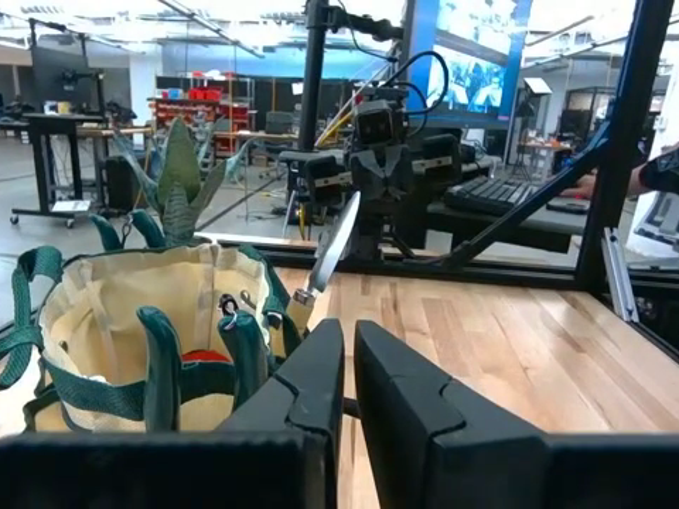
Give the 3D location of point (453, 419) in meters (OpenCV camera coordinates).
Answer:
(0.015, 0.022, 0.062)

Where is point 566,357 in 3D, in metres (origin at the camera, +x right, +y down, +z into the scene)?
(0.262, 0.119, 0.547)

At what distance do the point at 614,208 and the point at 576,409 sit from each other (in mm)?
435

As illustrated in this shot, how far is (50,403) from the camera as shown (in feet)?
0.95

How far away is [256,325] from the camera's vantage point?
177mm

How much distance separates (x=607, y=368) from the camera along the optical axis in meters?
0.53

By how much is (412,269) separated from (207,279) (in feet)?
1.57

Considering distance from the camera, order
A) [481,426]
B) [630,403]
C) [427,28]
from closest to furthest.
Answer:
[481,426] → [630,403] → [427,28]

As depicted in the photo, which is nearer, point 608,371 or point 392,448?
point 392,448

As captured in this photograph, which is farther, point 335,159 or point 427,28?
point 427,28

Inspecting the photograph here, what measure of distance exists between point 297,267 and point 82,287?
48.0cm

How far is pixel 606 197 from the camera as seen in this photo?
0.75 metres

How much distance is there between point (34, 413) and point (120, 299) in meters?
0.09

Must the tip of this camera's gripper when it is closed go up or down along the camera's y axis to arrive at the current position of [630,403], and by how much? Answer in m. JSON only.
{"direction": "down", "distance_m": 0.125}

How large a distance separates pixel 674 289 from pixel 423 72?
66.5cm

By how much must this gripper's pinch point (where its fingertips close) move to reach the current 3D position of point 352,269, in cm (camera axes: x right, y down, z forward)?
(1.9, 0.5, 66.6)

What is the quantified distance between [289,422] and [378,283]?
2.238 ft

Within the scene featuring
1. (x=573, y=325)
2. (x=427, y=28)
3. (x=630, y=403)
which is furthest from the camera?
(x=427, y=28)

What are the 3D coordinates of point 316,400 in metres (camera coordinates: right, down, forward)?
(-0.003, 0.021, 0.066)

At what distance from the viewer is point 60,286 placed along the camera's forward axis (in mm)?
285

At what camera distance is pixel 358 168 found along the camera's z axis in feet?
1.84

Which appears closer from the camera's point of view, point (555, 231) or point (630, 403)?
point (630, 403)

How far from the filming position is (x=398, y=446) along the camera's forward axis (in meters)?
0.07

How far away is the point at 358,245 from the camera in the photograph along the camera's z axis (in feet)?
2.53

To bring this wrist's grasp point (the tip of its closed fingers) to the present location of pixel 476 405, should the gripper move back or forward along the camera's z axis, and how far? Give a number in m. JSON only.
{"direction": "back", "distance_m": 0.043}

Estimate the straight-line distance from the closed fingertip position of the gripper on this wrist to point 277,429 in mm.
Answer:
53

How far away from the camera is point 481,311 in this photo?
0.66 metres
